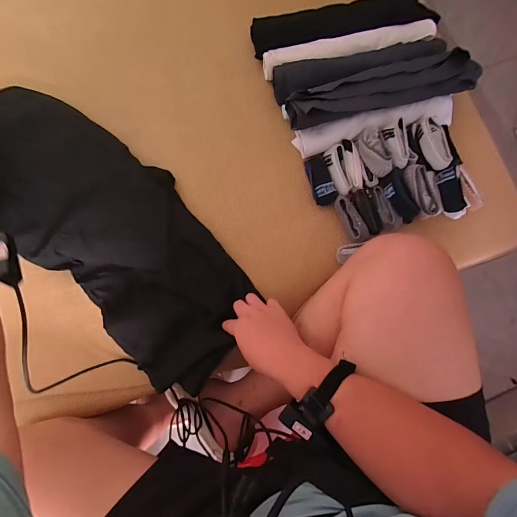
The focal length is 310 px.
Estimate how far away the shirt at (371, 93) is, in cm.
54.5
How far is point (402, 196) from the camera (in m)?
0.521
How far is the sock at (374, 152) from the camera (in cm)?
54.4
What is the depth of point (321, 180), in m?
0.558
